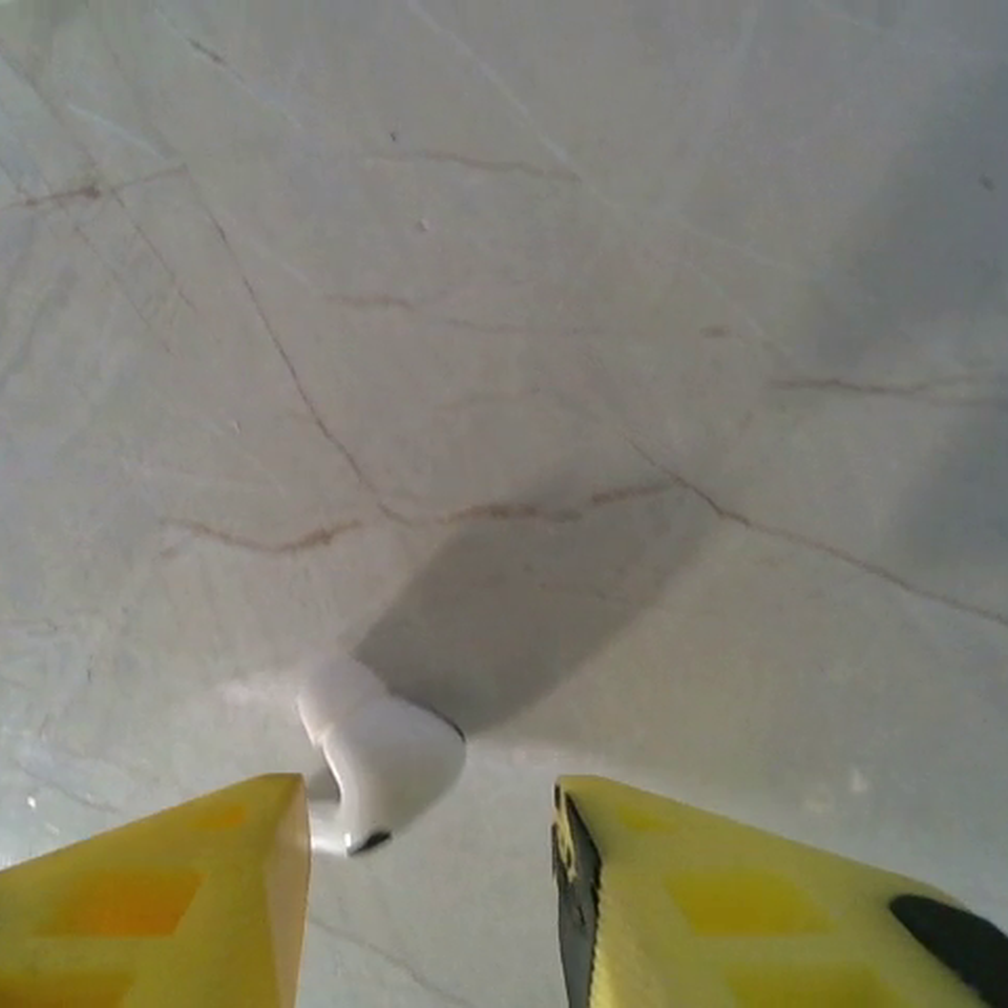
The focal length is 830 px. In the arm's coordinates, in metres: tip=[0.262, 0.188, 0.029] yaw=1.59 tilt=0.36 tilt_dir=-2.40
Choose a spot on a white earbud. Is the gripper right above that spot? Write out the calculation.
White earbud: at (391, 754)
Spot straight below the gripper: (457, 755)
Error right in the image: about -0.007 m
Error up in the image: about 0.002 m
Image right, in the arm's axes = (cos(yaw), sin(yaw)) = (cos(1.59), sin(1.59)) = (-0.019, 1.000)
Image up, in the arm's axes = (-sin(yaw), cos(yaw)) = (-1.000, -0.019)
Move = error right * image right + error up * image up = -0.007 * (-0.019, 1.000) + 0.002 * (-1.000, -0.019) = (-0.002, -0.007) m
Goal = tip + move = (0.262, 0.188) + (-0.002, -0.007) = (0.260, 0.181) m
Distance to move = sqrt((-0.002)^2 + (-0.007)^2) = 0.007 m
Lined up (within 0.02 m)? 0.007 < 0.02, so yes
